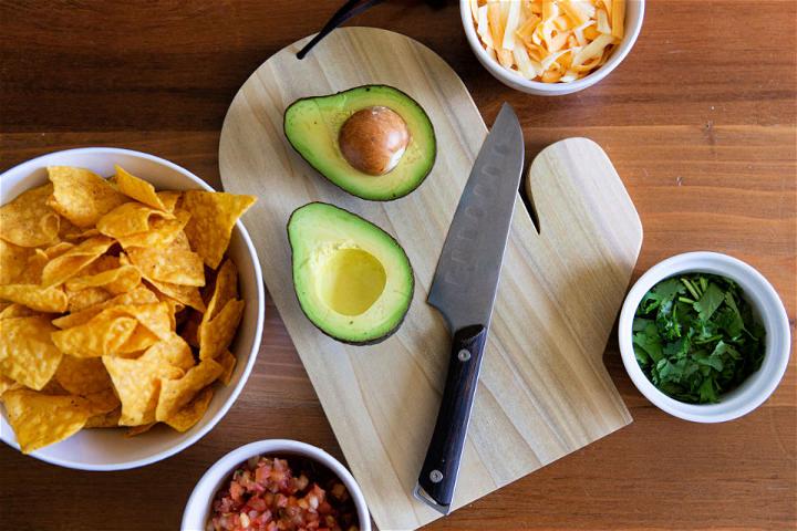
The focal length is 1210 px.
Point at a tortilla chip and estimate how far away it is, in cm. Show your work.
Position in the image: (102, 305)
Endpoints: (54, 324), (154, 293)
Span in pixels = sqrt((154 - 54)^2 + (324 - 293)^2) = 105 px
Real span ≈ 6.3 cm
Distance = focal length * real span / span in pixels = 1210 * 6.3 / 105 = 72.6 cm
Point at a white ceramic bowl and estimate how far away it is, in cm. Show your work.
Position in the image: (759, 308)
Endpoints: (662, 263), (762, 403)
Span in pixels = sqrt((762 - 662)^2 + (403 - 263)^2) = 172 px
Real span ≈ 11.1 cm
Distance = focal length * real span / span in pixels = 1210 * 11.1 / 172 = 78.1 cm
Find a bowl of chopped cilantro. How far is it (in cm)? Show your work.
Position in the image: (704, 336)
Endpoints: (638, 281), (770, 394)
Span in pixels = sqrt((770 - 638)^2 + (394 - 281)^2) = 174 px
Real span ≈ 11.5 cm
Distance = focal length * real span / span in pixels = 1210 * 11.5 / 174 = 80.0 cm
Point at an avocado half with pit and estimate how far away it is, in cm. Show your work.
Position in the image: (364, 139)
Endpoints: (285, 117), (434, 159)
Span in pixels = sqrt((434 - 285)^2 + (159 - 117)^2) = 155 px
Real span ≈ 10.0 cm
Distance = focal length * real span / span in pixels = 1210 * 10.0 / 155 = 78.1 cm
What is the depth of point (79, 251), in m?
0.72
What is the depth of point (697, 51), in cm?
83.3
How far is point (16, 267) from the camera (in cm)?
74.3
